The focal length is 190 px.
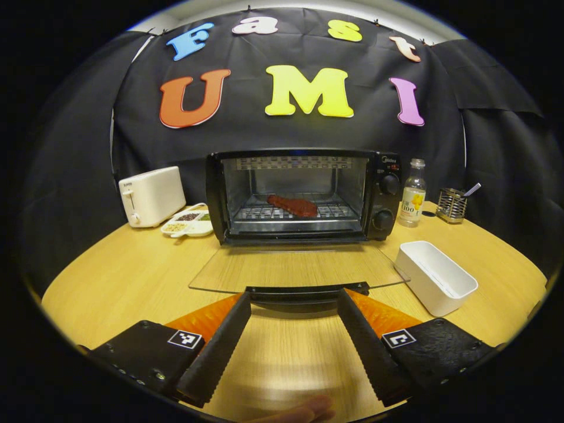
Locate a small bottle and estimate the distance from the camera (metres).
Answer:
(412,192), 0.343 metres

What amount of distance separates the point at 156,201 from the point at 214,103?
42.2 centimetres

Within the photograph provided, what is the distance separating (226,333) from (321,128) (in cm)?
65.3

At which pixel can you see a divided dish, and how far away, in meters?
(188, 221), 0.422 meters

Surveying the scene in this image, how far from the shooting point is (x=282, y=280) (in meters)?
0.252

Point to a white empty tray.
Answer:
(435, 275)

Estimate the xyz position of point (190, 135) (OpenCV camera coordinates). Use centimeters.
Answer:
(-32.5, -30.2, 55.6)

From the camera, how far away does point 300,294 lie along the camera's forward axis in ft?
0.577

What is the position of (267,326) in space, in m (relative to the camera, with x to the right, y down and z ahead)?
(-0.019, 0.145, 0.171)

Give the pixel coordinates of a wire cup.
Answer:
(451, 202)

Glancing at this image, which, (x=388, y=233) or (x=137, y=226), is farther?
(x=137, y=226)

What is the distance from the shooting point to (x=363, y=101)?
0.539 metres

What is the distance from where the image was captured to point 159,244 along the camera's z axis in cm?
35.0

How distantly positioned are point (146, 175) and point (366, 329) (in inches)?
20.43

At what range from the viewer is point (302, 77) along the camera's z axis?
519 mm

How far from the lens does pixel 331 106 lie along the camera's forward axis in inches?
21.67

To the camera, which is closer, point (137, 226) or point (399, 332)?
point (399, 332)

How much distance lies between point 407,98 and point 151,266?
3.349 ft

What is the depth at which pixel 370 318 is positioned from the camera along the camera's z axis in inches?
3.49

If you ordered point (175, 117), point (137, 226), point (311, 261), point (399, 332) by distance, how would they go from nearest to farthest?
point (399, 332) < point (311, 261) < point (137, 226) < point (175, 117)

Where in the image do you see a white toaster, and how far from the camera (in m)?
(150, 195), 0.393 m

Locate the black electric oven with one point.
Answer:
(301, 194)

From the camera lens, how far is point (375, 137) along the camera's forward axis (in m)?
0.580
